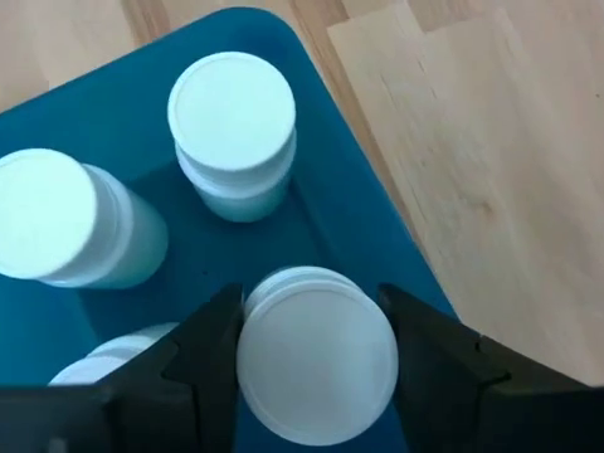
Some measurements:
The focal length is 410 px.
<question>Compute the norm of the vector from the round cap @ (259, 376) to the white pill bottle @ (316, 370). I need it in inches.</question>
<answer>0.5 inches.</answer>
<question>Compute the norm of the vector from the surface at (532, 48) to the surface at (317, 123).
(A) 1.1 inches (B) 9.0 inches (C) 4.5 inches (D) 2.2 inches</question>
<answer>C</answer>
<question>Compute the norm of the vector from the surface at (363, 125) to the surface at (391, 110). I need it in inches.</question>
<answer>0.6 inches.</answer>
